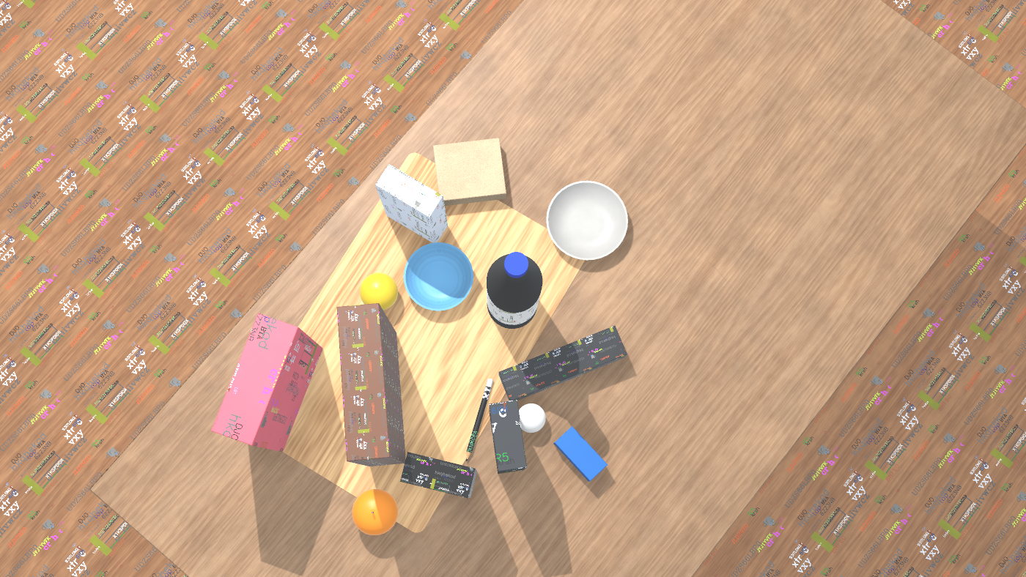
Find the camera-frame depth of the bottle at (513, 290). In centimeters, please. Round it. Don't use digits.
one hundred forty-six centimetres
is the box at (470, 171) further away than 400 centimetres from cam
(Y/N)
N
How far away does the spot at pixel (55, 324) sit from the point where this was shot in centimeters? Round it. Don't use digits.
two hundred forty centimetres
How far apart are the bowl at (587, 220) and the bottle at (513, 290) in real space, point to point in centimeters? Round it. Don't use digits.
twenty-nine centimetres
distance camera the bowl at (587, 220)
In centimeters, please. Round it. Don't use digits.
one hundred seventy-one centimetres
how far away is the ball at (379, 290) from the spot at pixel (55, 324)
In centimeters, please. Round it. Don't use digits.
one hundred eleven centimetres
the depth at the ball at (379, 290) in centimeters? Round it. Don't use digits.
one hundred sixty-three centimetres
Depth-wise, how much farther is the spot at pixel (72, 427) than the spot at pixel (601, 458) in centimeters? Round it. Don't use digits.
seventy-five centimetres
